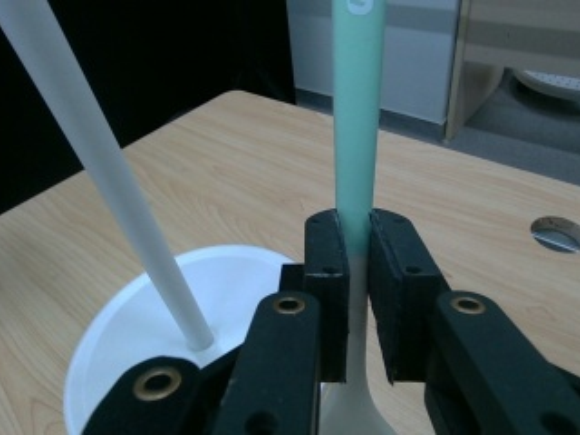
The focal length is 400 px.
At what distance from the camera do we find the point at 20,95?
1.252m

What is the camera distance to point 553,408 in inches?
1.78

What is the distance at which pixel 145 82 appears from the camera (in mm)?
1568

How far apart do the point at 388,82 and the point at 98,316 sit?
5.010ft

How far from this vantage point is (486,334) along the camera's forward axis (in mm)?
59

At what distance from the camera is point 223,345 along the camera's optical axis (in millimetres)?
311

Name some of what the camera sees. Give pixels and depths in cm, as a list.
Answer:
- spatula (357, 136): 8.6 cm

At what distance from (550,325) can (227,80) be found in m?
1.809

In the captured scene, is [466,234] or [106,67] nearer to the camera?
[466,234]

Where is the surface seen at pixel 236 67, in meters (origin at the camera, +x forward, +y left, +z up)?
(1.523, 0.201, 0.572)

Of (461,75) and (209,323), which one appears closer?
(209,323)

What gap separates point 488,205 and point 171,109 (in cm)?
154.3

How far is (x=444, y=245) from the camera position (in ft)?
1.204

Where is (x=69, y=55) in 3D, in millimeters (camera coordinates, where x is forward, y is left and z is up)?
(169, 91, 67)

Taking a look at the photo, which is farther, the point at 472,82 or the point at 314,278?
the point at 472,82

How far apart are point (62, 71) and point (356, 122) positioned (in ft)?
0.460

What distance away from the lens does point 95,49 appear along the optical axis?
1.382m

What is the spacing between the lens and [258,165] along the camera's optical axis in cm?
51.6
